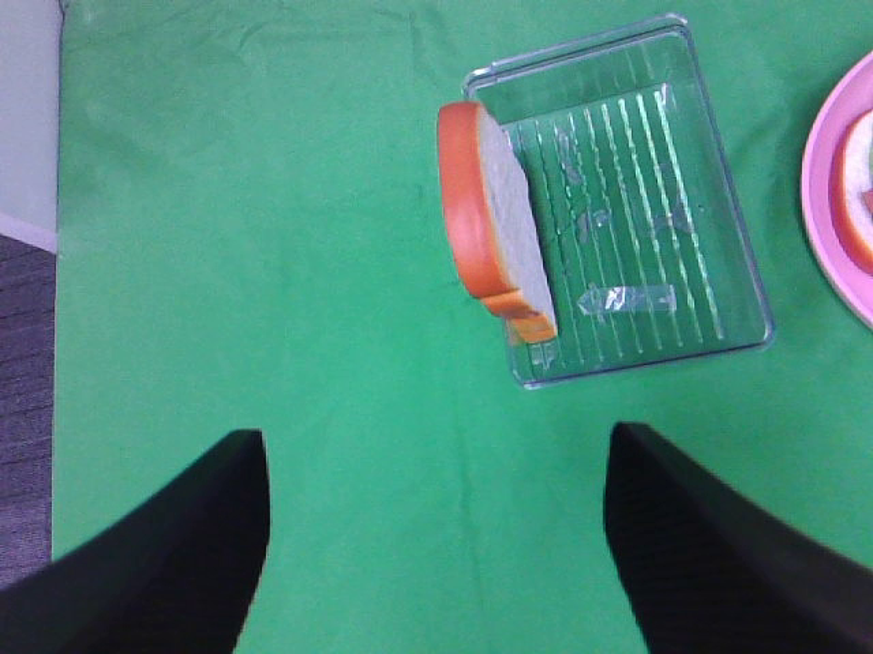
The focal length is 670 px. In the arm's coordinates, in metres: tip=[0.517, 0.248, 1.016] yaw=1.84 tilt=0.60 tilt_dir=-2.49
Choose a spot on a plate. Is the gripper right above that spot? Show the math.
Plate: at (850, 98)
Where the gripper would land: (542, 442)
Offset right in the image ~ 0.173 m
Offset up in the image ~ 0.191 m
Image right, in the arm's axes = (cos(yaw), sin(yaw)) = (cos(1.84), sin(1.84)) = (-0.266, 0.964)
Image up, in the arm's axes = (-sin(yaw), cos(yaw)) = (-0.964, -0.266)
Move = offset right * image right + offset up * image up = 0.173 * (-0.266, 0.964) + 0.191 * (-0.964, -0.266) = (-0.230, 0.116) m
New position = tip + move = (0.517, 0.248) + (-0.230, 0.116) = (0.287, 0.364) m
Distance to move = sqrt((-0.230)**2 + 0.116**2) = 0.258 m
Lined up (within 0.02 m)? 0.258 >= 0.02, so no
